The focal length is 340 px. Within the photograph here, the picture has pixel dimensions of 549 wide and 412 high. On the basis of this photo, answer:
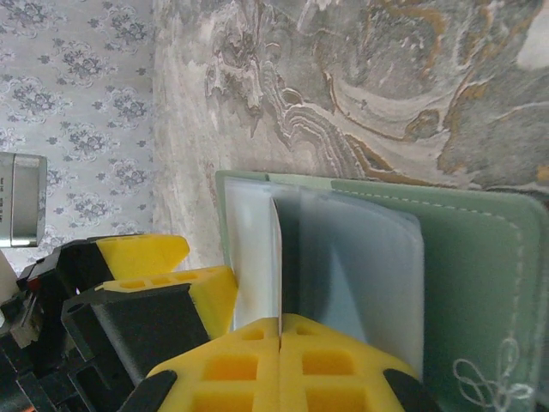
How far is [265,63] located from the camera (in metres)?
0.152

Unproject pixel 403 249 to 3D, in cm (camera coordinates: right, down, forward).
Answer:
(2.8, 0.9, 7.3)

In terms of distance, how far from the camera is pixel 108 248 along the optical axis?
231mm

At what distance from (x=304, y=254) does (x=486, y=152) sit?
6.5cm

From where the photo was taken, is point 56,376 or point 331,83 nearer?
point 331,83

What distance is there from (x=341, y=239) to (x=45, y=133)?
0.563 m

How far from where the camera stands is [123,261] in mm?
236

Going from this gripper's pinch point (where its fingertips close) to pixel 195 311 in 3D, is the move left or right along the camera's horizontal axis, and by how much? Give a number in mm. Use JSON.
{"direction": "left", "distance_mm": 35}

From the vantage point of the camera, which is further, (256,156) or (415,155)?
(256,156)

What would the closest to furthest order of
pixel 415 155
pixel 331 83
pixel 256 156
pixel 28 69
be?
pixel 415 155 < pixel 331 83 < pixel 256 156 < pixel 28 69

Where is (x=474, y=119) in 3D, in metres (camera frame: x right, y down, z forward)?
(0.040, -0.017, 0.067)

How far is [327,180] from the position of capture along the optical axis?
110 mm

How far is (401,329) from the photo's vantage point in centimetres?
7.4

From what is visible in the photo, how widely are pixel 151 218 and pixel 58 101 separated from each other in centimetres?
24.0

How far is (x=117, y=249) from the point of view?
0.234 meters

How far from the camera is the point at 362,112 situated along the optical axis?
0.096m

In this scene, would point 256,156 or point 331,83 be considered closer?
point 331,83

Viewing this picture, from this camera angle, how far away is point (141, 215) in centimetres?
61.7

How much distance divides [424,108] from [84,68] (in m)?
0.559

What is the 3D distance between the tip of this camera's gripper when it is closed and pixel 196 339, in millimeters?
64

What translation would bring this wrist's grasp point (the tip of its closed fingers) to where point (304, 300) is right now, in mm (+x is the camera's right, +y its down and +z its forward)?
(9, -3, 22)

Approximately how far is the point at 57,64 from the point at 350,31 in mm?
533

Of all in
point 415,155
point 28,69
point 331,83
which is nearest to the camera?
point 415,155

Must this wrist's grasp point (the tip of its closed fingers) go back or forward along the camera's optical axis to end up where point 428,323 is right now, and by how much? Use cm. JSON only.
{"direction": "back", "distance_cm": 2.0}

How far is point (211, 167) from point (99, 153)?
40.1 cm

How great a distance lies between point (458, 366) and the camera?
6.7cm

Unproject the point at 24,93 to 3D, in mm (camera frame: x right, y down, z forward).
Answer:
(-361, -162, 477)
